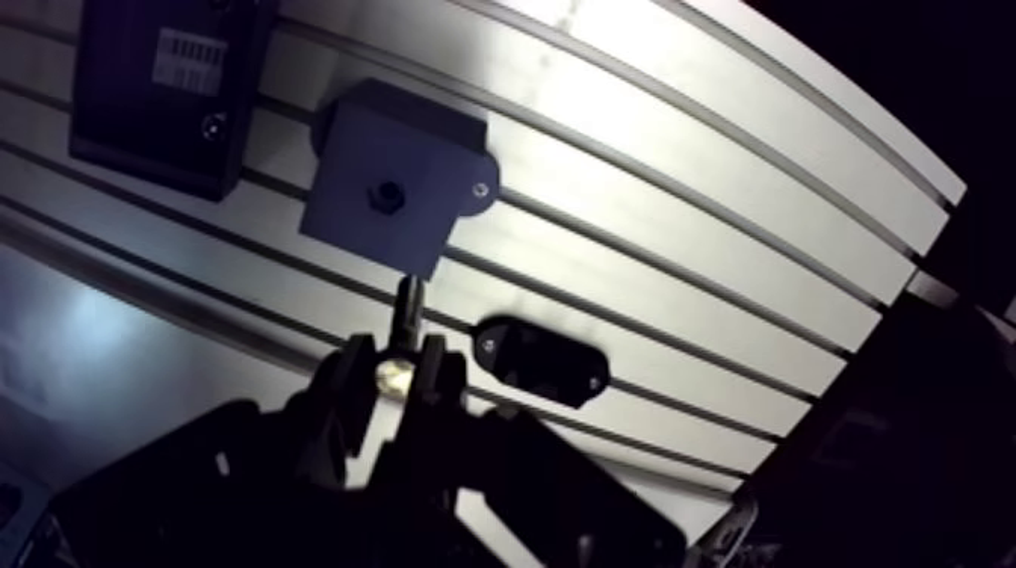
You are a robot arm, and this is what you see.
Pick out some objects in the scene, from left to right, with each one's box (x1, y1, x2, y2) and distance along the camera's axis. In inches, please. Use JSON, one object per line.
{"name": "black box", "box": [70, 0, 277, 201], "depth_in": 11.8}
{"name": "black oval plastic part", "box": [472, 316, 611, 408], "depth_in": 15.4}

